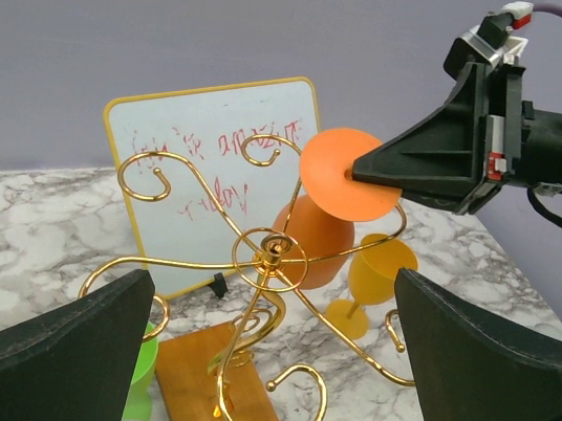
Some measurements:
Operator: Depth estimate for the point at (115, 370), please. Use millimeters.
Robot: 117
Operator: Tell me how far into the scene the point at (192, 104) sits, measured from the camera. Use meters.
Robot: 0.582
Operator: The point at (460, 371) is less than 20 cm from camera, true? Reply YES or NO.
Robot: YES
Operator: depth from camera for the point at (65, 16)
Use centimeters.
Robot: 58.1
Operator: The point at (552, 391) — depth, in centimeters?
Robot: 5.8
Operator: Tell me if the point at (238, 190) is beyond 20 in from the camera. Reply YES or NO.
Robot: YES
